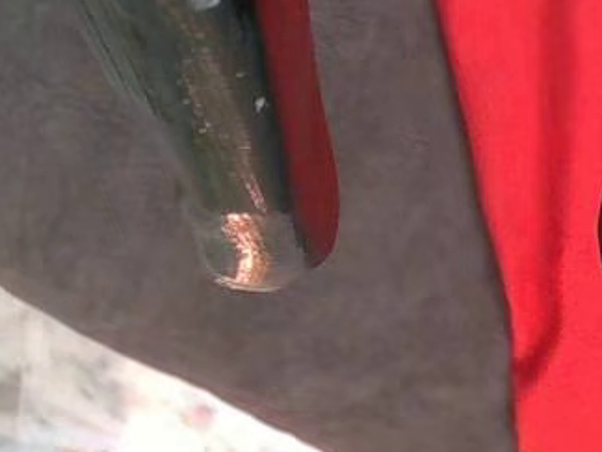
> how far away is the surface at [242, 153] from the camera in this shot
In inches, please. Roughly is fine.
3 inches
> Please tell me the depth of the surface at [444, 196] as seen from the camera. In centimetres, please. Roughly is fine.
31 centimetres
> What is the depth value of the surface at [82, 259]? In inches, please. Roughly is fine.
11 inches
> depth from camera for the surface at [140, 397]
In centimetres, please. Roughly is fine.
127 centimetres
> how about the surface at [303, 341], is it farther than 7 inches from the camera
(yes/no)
Yes
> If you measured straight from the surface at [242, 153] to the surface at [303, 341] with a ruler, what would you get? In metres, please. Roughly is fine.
0.28 metres
